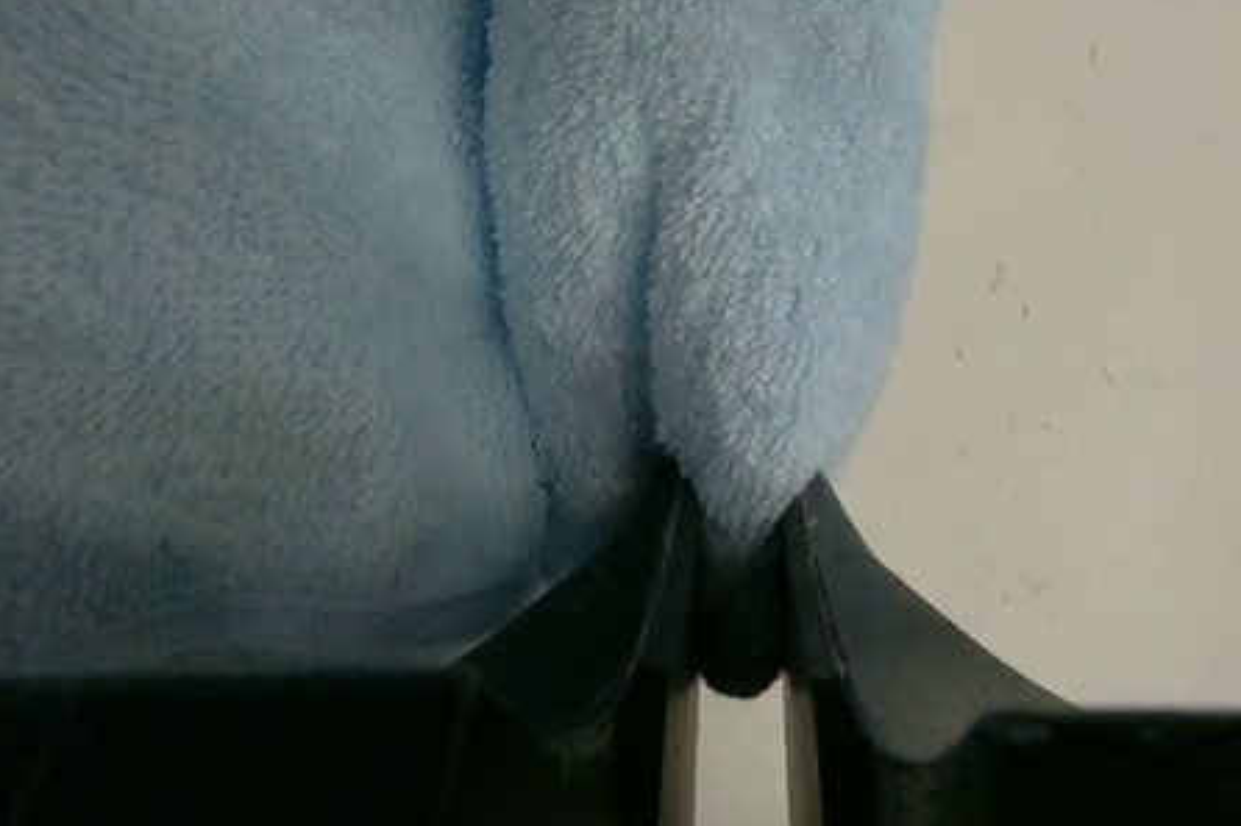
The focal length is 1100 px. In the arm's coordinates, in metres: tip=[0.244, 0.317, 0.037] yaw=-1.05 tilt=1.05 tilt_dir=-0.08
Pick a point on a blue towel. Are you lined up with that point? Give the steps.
Blue towel: at (368, 148)
Going straight down, the gripper lands at: (617, 467)
Error right in the picture: about -0.041 m
Error up in the picture: about 0.045 m
Picture right, in the arm's axes = (cos(yaw), sin(yaw)) = (cos(-1.05), sin(-1.05)) = (0.498, -0.867)
Picture up, in the arm's axes = (-sin(yaw), cos(yaw)) = (0.867, 0.498)
Move = error right * picture right + error up * picture up = -0.041 * (0.498, -0.867) + 0.045 * (0.867, 0.498) = (0.019, 0.058) m
Target = tip + move = (0.244, 0.317) + (0.019, 0.058) = (0.263, 0.375) m
Distance to move = sqrt(0.019^2 + 0.058^2) = 0.061 m
Lined up (within 0.02 m)? 0.061 >= 0.02, so no
